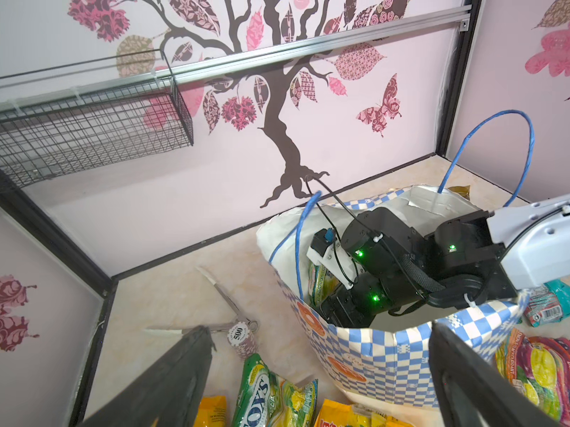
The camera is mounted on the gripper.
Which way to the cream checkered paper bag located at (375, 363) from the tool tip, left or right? right
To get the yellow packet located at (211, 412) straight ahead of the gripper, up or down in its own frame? down
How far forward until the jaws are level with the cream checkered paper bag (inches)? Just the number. 3.1
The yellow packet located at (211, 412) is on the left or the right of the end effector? left
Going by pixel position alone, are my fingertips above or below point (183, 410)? above
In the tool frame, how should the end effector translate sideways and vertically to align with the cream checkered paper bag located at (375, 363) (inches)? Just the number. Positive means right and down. [2.3, 5.8]
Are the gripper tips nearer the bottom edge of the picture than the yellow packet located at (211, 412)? no
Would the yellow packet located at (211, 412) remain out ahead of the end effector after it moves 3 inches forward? yes
